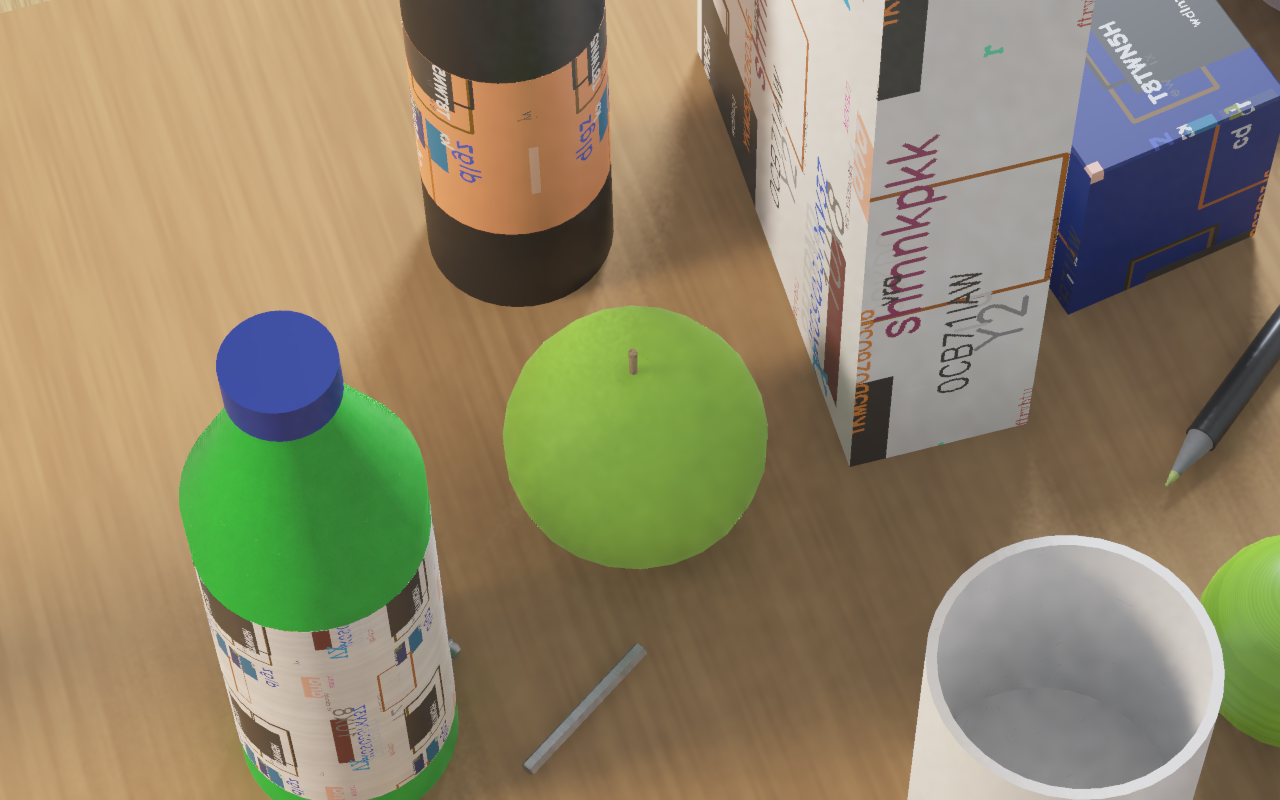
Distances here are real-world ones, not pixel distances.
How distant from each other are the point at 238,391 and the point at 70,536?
22.4 centimetres

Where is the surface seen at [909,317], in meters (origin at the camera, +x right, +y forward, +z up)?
(0.078, 0.942, 0.024)

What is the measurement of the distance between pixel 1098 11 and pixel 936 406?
133mm

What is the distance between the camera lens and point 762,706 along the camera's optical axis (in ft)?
3.155

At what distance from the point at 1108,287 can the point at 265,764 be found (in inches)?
12.12

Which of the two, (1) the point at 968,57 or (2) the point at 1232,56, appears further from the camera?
(2) the point at 1232,56

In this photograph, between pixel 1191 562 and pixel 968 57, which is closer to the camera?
pixel 968 57

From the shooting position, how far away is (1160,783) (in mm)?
852

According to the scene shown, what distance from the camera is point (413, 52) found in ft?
3.128

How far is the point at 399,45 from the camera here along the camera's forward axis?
109.6 centimetres

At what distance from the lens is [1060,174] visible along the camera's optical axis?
0.901 m

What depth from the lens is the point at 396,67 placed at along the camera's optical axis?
109.1cm

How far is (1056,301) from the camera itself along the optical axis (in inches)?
40.83

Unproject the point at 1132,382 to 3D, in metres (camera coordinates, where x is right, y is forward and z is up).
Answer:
(0.154, 1.020, 0.005)

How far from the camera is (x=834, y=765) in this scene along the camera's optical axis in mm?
951

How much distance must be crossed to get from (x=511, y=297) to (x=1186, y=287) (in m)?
0.214

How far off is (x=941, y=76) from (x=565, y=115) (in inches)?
6.03

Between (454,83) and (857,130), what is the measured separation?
0.432 feet

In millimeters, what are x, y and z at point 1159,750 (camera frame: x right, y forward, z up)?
(150, 945, -101)

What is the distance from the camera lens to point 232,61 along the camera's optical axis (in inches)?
43.07

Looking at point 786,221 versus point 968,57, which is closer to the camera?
point 968,57
